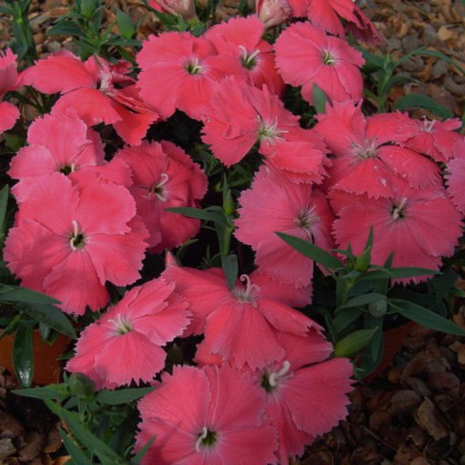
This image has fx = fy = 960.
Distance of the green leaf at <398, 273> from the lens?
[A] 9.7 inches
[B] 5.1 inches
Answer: A
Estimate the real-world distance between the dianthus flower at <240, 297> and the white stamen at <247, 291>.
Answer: 0.1 inches
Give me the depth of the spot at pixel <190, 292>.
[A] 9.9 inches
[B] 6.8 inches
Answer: A
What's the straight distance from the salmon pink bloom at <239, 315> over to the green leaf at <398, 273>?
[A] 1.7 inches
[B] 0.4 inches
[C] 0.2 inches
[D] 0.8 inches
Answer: A
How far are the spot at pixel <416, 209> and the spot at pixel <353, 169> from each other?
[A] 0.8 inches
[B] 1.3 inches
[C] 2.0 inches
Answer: A
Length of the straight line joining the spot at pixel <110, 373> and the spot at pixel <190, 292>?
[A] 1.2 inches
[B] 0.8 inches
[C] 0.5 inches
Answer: A
